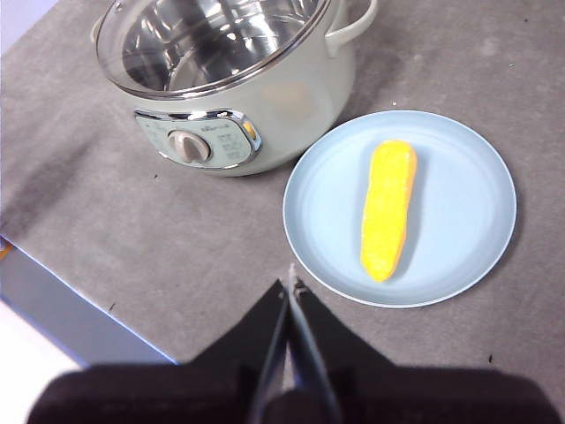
How long does the corn measure from end to end in cm? A rough figure will do. -> 13 centimetres
To pick up the corn, how wide is it across in cm? A rough figure will do. -> 4 centimetres
Who's closer to the camera, the steamer or the plate? -> the steamer
